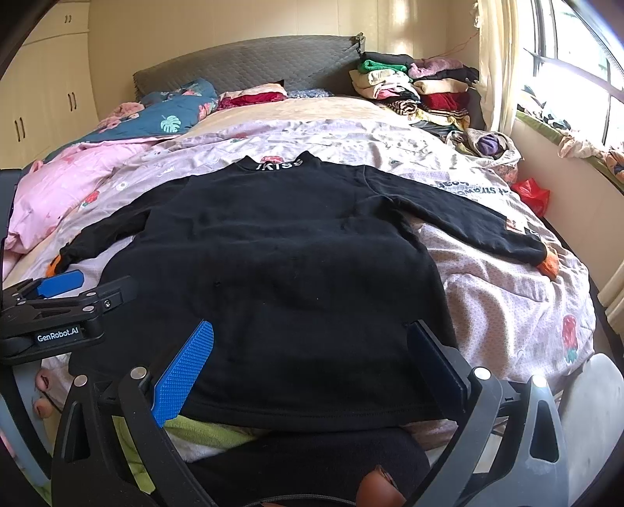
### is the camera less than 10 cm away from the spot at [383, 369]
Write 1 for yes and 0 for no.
0

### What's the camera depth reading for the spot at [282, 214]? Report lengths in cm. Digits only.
33

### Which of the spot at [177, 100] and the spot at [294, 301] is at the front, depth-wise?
spot at [294, 301]

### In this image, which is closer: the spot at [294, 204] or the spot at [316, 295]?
spot at [316, 295]

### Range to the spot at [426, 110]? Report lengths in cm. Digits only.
134

